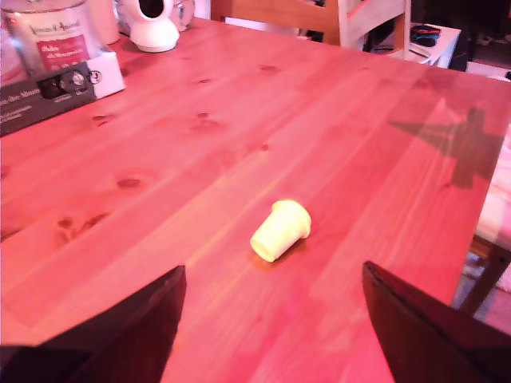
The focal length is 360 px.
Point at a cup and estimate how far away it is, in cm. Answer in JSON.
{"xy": [288, 223], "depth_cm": 27.5}
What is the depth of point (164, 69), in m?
0.572
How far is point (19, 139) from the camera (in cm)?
41.8
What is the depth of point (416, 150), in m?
0.398
